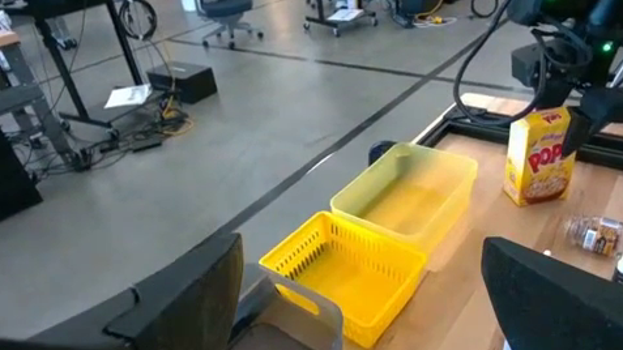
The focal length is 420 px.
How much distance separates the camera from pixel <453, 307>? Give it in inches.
~17.6 inches.
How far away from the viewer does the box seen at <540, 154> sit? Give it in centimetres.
~52.9 centimetres.
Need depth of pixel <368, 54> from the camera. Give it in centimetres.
~374.7 centimetres.
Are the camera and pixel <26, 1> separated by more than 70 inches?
Yes.
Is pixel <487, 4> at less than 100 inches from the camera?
No.
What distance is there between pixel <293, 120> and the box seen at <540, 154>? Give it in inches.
~94.3 inches.
